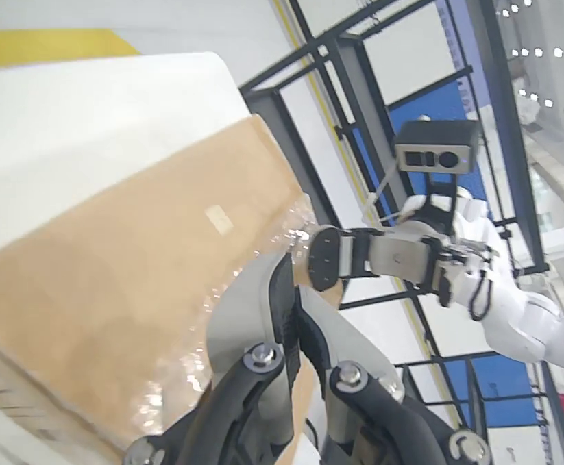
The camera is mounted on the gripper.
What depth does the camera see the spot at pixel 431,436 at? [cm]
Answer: Around 6.2 centimeters.
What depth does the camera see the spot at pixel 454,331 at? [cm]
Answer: Around 332.6 centimeters.
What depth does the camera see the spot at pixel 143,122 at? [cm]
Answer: Around 45.6 centimeters.
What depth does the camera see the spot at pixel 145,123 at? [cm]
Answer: Around 45.9 centimeters.
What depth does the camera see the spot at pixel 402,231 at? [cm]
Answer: Around 31.6 centimeters.
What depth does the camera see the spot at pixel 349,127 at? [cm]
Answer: Around 306.4 centimeters.
